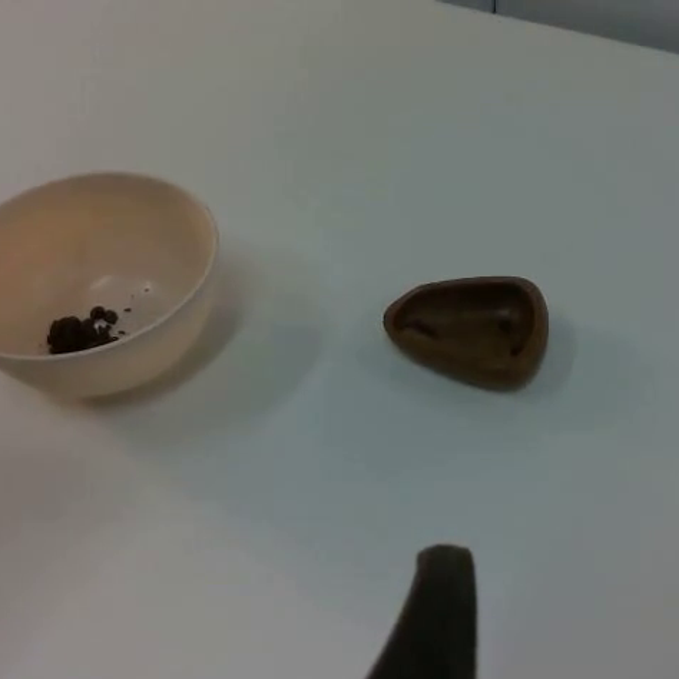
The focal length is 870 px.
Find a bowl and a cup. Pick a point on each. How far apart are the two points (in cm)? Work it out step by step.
Bowl: pixel (83, 280), depth ≈ 54.4 cm
Cup: pixel (470, 328), depth ≈ 52.0 cm
Difference across the image ≈ 24.0 cm
Depth difference = 54.4 − 52.0 = 2.4 cm
Straight-line distance = √(difference across the image² + depth difference²) = √(24.0² + 2.4²) = 24.1 cm
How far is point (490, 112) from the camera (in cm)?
67.4
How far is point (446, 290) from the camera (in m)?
0.52
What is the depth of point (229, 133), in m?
0.67
